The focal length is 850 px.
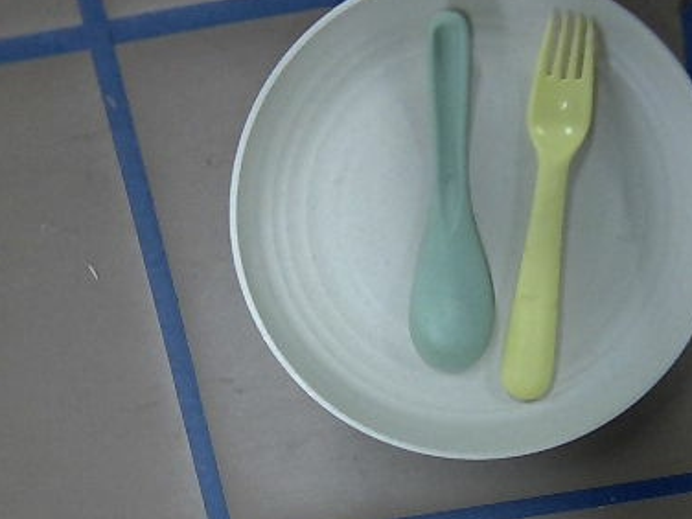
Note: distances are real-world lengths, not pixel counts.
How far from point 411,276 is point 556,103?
0.094m

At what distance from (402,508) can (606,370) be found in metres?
0.113

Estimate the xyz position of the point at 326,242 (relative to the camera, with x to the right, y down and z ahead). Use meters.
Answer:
(-0.008, -0.007, 0.368)

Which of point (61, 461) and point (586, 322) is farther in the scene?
point (61, 461)

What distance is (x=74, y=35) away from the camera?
14.31 inches

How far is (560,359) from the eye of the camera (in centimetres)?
37.0

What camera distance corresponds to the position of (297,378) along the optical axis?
0.352 metres

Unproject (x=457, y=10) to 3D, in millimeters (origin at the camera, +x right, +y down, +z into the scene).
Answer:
(45, -99, 348)

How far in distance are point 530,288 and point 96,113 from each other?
19.2cm

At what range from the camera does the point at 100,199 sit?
1.224 ft

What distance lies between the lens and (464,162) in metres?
0.362

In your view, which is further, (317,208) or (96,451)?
(96,451)

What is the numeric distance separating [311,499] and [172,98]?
0.607ft

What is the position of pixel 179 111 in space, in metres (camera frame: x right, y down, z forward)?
(-0.067, -0.060, 0.366)

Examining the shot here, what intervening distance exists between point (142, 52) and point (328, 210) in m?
0.097

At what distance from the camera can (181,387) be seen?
15.12 inches

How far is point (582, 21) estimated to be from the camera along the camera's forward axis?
0.338 meters

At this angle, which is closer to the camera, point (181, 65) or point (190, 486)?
point (181, 65)

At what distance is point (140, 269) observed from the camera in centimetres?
37.7

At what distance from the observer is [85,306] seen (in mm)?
381

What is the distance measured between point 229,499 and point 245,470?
16 millimetres
